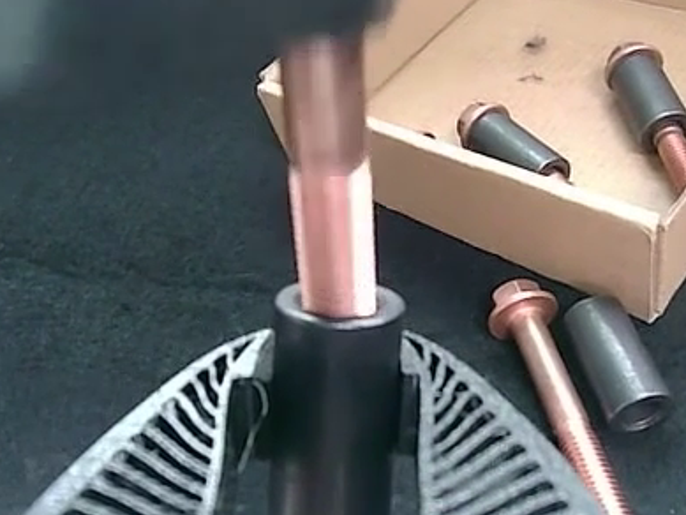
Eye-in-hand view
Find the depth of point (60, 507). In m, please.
0.088
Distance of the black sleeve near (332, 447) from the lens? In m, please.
0.117
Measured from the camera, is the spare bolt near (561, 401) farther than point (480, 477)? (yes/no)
yes
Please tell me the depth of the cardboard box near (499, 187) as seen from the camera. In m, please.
0.228
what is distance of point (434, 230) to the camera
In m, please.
0.272
